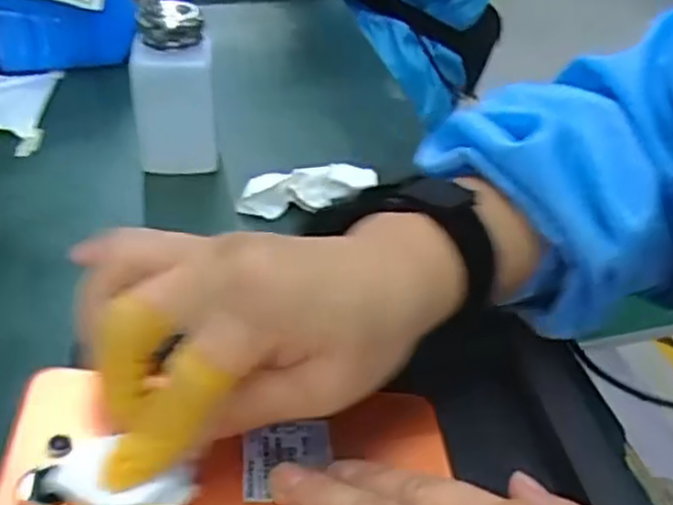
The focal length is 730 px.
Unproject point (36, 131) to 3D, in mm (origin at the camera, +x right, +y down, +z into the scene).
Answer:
(-216, -87, 526)

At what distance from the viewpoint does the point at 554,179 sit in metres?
0.302

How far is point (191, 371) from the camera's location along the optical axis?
0.243 metres

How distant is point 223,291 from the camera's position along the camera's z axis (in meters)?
0.244

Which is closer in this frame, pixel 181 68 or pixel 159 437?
pixel 159 437

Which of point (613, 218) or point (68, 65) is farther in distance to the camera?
point (68, 65)

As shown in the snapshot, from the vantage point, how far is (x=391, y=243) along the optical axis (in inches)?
11.62

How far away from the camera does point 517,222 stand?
312mm

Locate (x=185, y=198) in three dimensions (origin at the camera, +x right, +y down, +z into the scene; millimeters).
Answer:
(-104, -37, 504)

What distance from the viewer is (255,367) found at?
0.246 meters

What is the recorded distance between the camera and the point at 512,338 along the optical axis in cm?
33.1

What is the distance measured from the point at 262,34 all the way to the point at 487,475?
1.697 ft

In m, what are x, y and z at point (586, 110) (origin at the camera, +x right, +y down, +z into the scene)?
(0.112, -0.064, 0.330)

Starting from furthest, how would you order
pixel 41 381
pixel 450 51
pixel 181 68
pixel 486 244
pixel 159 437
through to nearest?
pixel 450 51 → pixel 181 68 → pixel 486 244 → pixel 41 381 → pixel 159 437

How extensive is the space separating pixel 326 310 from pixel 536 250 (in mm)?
114

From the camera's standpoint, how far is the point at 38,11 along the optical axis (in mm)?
566

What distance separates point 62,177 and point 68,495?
0.304 metres

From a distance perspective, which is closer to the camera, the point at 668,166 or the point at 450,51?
the point at 668,166

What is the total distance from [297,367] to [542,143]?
0.452 ft

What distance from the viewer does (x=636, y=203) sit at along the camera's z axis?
314 mm

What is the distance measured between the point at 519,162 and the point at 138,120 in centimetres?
26.5

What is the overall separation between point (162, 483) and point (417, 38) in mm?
994

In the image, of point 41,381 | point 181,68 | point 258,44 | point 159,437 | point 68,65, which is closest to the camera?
point 159,437
